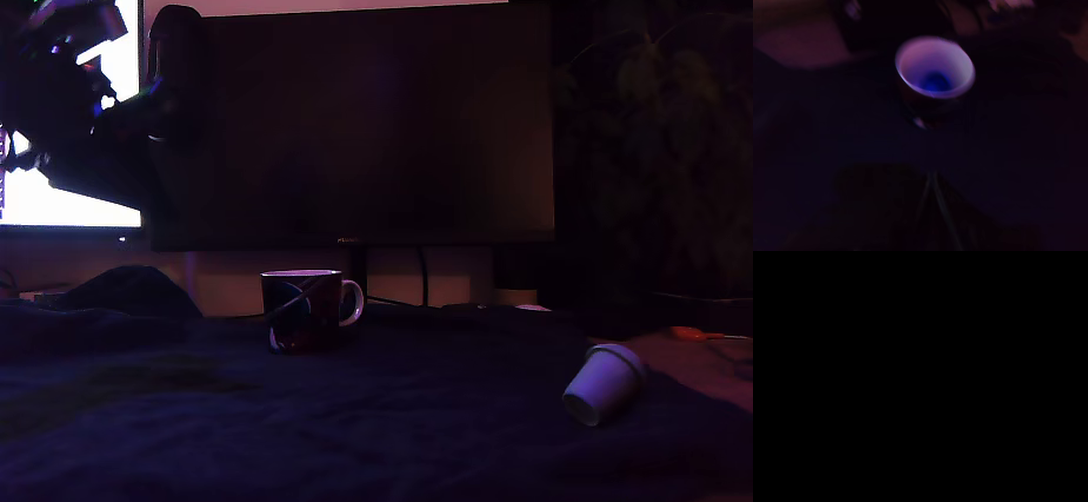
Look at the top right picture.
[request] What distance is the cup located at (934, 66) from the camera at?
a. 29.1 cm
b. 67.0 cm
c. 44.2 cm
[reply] a. 29.1 cm
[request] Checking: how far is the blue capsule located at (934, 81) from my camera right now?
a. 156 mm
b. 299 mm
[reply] b. 299 mm
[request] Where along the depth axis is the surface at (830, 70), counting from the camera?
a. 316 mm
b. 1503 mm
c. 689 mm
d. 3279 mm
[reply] a. 316 mm
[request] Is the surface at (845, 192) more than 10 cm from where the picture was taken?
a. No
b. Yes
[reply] b. Yes
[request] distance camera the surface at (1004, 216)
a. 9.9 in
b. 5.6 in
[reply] a. 9.9 in
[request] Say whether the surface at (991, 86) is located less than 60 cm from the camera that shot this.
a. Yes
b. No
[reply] a. Yes
